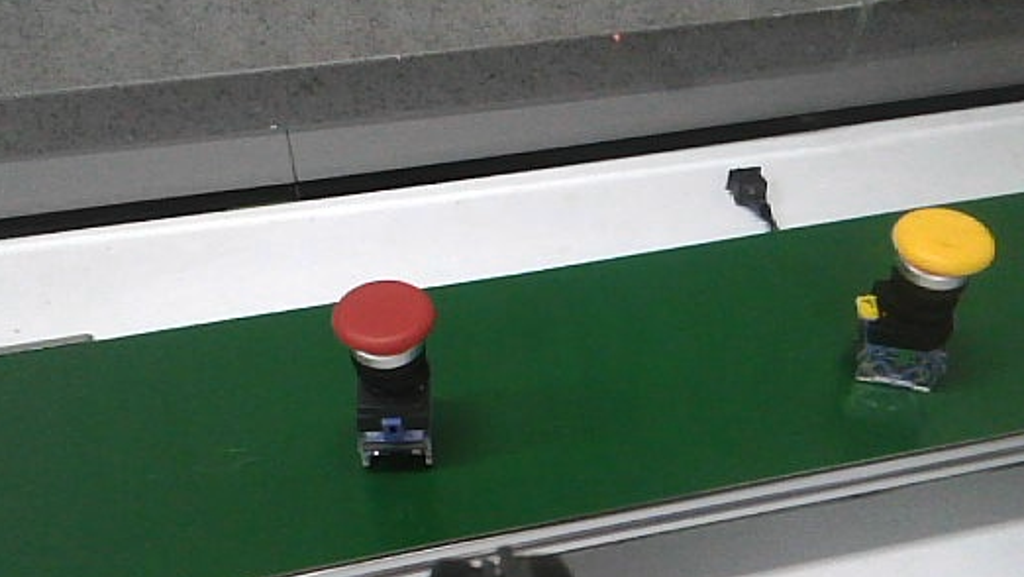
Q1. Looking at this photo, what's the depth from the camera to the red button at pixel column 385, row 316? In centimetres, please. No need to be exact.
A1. approx. 34 cm

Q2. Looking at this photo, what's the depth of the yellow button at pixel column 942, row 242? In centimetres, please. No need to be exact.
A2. approx. 38 cm

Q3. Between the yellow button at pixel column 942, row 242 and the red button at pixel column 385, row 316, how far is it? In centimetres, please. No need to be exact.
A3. approx. 22 cm

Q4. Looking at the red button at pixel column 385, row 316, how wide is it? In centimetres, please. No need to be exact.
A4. approx. 4 cm

